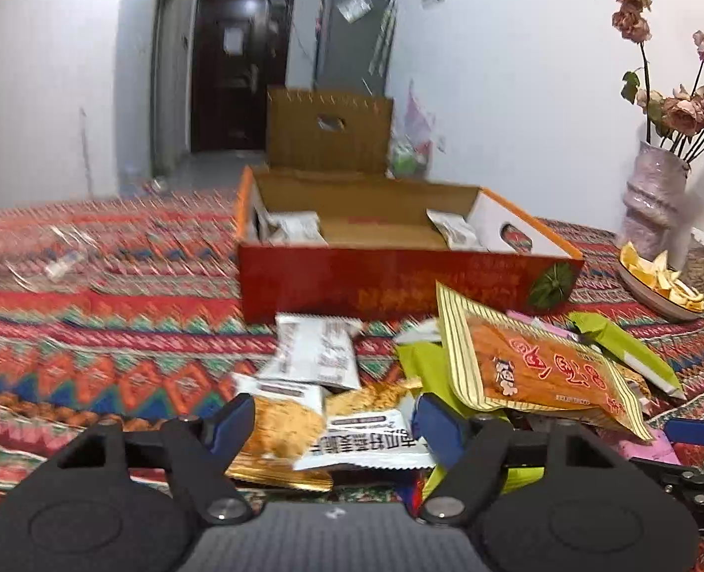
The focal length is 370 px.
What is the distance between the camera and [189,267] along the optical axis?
339 millimetres

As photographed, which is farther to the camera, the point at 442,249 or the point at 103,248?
the point at 103,248

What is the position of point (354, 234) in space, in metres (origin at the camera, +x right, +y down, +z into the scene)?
(0.003, -0.062, 0.447)

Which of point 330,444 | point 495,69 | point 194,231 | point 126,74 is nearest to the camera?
point 330,444

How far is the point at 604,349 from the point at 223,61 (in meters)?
4.661

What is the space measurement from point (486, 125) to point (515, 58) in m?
0.329

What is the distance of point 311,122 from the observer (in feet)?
3.443

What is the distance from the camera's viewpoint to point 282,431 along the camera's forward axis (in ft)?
0.588

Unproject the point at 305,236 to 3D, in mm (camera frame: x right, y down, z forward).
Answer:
(-48, -53, 390)

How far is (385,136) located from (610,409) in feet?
3.500

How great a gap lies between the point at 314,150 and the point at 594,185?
826 mm

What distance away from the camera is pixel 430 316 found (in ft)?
1.009

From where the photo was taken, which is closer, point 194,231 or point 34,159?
point 194,231

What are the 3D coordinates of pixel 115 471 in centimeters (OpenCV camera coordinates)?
(-5.0, 3.9, 6.0)

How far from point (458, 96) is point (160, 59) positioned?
9.357 ft

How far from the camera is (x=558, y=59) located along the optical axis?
0.900 m

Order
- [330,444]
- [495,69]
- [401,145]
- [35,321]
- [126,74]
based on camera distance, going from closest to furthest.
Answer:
[330,444] < [35,321] < [495,69] < [401,145] < [126,74]

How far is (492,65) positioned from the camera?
1.272m

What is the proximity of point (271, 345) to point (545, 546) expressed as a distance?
0.233 m

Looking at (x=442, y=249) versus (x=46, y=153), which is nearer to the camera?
(x=442, y=249)

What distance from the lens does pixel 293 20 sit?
3541 millimetres

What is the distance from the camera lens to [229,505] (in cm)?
5.7

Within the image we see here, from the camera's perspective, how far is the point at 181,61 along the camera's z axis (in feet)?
10.918
